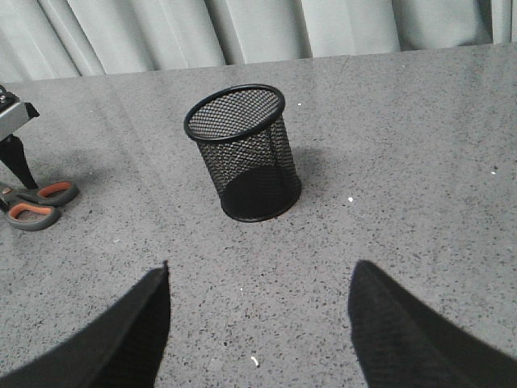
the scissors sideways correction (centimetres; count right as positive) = -25.7
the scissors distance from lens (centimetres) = 44.8
